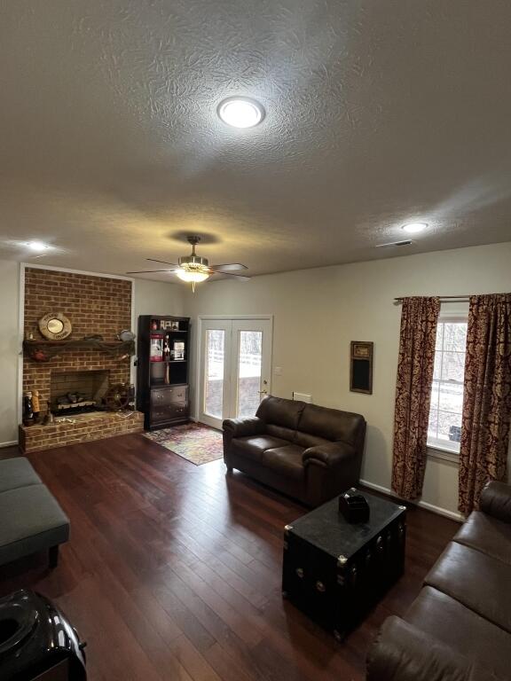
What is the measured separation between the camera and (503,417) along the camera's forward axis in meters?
2.98

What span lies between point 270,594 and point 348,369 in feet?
8.37

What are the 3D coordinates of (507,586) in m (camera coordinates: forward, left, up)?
(1.77, -1.35, -1.32)

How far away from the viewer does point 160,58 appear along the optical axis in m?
1.11

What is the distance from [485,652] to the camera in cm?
139

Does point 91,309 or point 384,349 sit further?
point 91,309

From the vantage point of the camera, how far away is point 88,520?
3064mm

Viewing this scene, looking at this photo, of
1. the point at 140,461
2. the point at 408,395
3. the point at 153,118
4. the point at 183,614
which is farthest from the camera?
the point at 140,461

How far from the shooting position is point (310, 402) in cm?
453

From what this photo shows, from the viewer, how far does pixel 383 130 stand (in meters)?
1.44

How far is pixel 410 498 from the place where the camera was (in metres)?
3.54

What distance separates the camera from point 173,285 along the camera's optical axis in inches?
254

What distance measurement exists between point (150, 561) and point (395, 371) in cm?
299

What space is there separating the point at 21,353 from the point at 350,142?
522 cm

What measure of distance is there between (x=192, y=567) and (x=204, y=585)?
20cm

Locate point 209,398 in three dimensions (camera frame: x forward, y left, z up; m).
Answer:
(6.12, 0.85, -1.08)

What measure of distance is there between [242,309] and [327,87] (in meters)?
4.35

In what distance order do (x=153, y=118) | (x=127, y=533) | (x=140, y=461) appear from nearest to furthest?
(x=153, y=118) → (x=127, y=533) → (x=140, y=461)

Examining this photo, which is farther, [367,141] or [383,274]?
[383,274]

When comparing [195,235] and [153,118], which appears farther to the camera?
[195,235]

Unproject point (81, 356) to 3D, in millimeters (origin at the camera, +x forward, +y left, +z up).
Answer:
(5410, 2862, -269)

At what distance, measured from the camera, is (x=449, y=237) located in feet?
9.64

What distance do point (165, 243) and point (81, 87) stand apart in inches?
85.9
